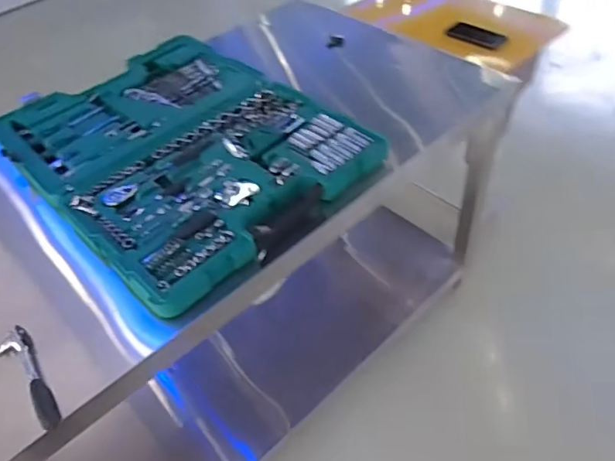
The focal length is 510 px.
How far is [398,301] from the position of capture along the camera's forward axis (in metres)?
1.928

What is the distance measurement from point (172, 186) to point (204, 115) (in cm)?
22.0

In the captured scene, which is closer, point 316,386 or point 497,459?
point 497,459

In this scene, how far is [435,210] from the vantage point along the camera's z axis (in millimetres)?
1787

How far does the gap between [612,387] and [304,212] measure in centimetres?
115.9

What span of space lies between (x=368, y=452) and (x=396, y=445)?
0.283 ft

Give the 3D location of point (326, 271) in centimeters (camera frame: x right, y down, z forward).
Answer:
(7.8, 16.6, 205.1)

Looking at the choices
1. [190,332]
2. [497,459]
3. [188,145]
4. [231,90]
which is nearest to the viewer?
[190,332]

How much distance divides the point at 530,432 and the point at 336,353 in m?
0.819

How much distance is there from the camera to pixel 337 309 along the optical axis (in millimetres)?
2061

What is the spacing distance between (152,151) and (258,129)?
21.6 centimetres

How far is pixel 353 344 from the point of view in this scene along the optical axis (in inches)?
80.35

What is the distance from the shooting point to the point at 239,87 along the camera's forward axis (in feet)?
3.884

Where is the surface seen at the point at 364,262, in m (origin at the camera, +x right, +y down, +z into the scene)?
(0.219, 0.123, 1.956)

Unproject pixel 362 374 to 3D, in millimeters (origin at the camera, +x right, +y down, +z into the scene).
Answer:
(171, 449, 1590)

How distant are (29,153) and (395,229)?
1236mm

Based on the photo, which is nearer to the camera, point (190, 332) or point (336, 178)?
point (190, 332)

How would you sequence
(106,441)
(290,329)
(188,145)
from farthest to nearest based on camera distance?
(290,329) → (106,441) → (188,145)

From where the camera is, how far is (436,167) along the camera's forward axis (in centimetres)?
180.5

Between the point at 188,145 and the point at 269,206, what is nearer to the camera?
the point at 269,206

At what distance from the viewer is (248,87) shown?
45.93 inches

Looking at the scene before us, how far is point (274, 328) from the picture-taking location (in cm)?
227.2

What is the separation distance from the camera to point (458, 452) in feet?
4.946
